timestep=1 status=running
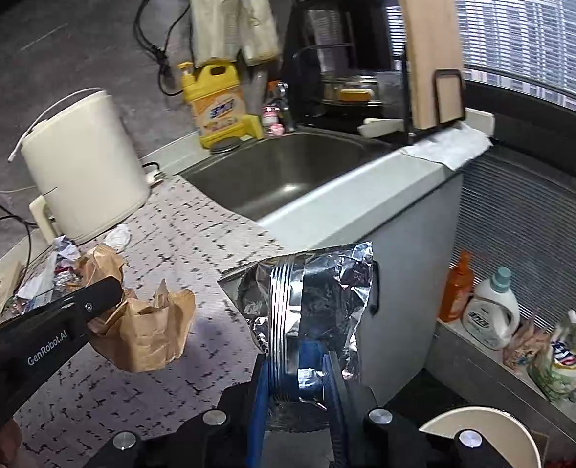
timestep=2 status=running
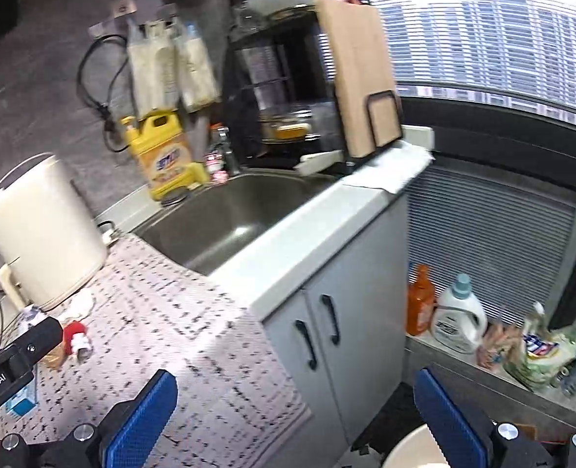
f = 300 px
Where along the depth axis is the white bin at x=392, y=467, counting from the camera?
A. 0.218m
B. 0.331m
B. 0.331m
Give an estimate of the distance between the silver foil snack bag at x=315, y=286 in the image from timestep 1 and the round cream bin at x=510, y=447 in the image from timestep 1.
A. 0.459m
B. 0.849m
A. 0.459m
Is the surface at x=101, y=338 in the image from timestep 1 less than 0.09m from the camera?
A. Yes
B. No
B. No
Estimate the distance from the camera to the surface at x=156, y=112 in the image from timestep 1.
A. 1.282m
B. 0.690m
B. 0.690m
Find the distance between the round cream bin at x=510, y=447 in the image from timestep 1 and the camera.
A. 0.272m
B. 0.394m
A. 0.272m
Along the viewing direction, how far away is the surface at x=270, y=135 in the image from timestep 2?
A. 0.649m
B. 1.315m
A. 0.649m
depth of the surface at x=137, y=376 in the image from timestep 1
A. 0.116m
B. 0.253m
B. 0.253m
